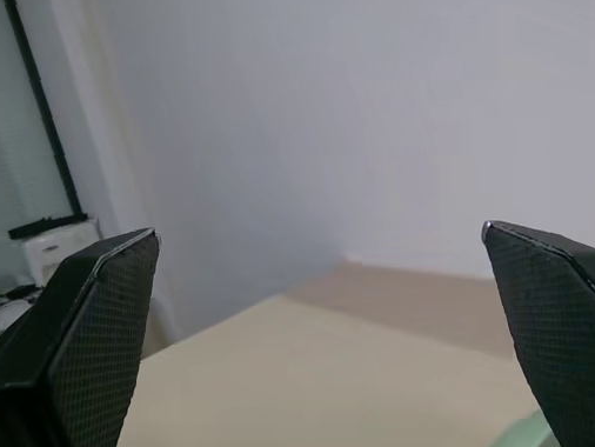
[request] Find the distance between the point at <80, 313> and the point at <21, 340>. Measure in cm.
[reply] 0.8 centimeters
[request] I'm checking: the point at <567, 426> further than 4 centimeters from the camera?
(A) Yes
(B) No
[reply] A
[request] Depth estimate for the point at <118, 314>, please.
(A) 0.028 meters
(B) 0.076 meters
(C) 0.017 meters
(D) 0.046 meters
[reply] B
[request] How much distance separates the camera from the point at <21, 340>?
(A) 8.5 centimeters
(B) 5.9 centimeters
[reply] B
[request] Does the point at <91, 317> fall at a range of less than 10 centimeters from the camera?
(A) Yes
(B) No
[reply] A
